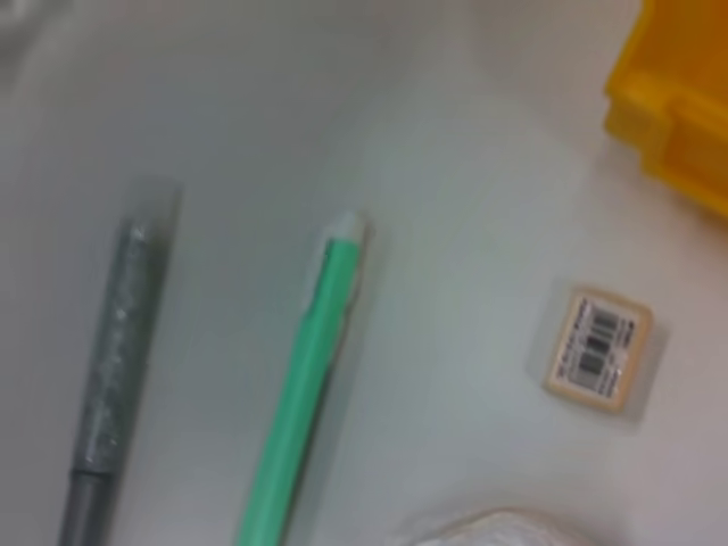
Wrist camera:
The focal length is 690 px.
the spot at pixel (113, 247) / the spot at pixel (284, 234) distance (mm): 61
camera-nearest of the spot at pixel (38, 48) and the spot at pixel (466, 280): spot at pixel (466, 280)
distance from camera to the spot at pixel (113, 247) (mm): 238
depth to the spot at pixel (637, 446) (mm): 199
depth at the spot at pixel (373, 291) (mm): 220
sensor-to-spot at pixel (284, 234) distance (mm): 229
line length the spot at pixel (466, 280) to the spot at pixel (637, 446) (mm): 68
